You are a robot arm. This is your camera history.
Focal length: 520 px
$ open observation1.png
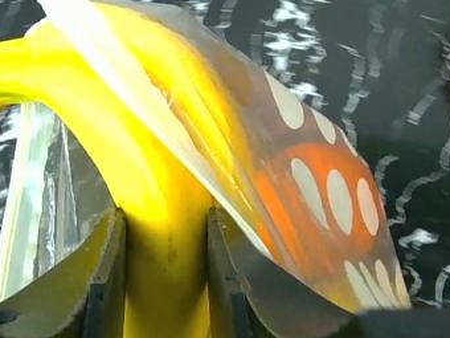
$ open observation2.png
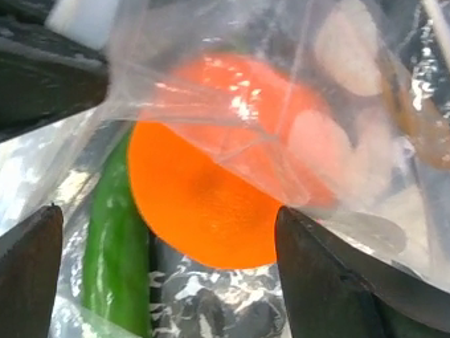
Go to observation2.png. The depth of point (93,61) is 10.6 centimetres.
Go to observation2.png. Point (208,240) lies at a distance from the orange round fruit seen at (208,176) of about 2.1 centimetres.
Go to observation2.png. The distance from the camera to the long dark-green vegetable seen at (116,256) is 21.8 centimetres.
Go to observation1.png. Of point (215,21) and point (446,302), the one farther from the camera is point (215,21).
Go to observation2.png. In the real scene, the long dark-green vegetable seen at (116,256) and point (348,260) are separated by 13.4 centimetres, point to point.
